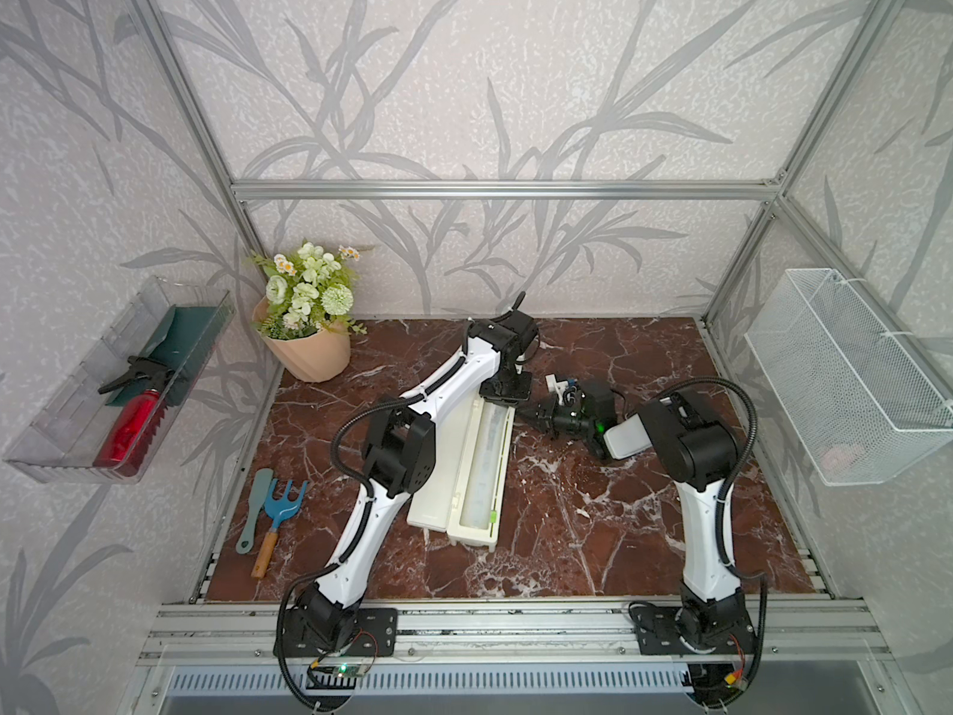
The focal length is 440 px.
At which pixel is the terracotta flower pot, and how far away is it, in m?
(327, 352), 0.971 m
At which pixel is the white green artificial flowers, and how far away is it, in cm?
(326, 279), 88.7 cm
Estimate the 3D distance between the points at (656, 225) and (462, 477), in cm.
74.6
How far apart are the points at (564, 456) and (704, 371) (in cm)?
45.8
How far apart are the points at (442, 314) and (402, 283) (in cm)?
14.4
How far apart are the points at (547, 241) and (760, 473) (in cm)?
70.7
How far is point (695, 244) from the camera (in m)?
1.102
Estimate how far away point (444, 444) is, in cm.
90.2
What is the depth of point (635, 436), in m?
0.726
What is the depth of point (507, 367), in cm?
76.1
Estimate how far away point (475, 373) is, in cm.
68.2
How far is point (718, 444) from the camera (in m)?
0.594
